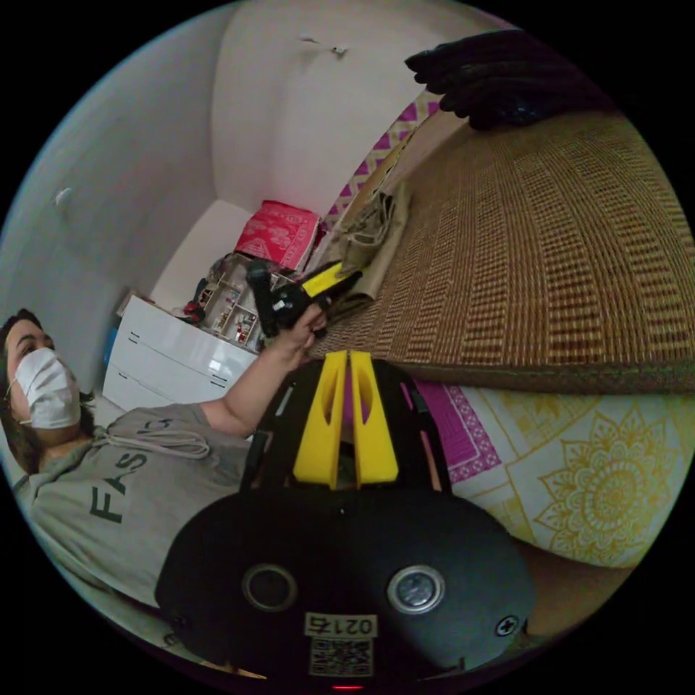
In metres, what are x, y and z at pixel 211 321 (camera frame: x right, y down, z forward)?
(-2.152, -0.486, 2.774)

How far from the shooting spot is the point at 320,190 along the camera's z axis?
2115 mm

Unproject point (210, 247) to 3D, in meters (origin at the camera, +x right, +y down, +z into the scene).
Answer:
(-2.236, -1.682, 2.602)

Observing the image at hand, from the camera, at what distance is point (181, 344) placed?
2237 mm

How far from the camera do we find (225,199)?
251.9cm

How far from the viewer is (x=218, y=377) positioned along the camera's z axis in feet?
8.17

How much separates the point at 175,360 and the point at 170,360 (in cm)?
8.1

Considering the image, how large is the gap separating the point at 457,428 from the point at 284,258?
3037mm

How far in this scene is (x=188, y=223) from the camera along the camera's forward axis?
2235 millimetres

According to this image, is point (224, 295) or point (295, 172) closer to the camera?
point (295, 172)

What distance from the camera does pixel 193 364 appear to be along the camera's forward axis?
7.616 feet

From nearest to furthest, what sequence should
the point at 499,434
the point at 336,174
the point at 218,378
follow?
the point at 499,434
the point at 336,174
the point at 218,378

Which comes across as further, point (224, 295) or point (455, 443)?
point (224, 295)

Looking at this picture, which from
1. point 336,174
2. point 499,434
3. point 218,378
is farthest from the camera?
point 218,378

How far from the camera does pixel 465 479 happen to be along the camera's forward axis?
0.412ft

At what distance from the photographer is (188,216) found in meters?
2.12

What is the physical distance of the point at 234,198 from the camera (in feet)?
8.12

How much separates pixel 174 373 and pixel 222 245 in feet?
6.87

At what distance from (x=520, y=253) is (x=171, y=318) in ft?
10.90

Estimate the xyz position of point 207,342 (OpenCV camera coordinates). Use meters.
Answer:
(-1.924, -0.138, 2.397)

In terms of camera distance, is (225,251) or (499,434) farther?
(225,251)

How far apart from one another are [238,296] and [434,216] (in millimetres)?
3236

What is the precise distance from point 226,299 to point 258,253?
91.5 centimetres
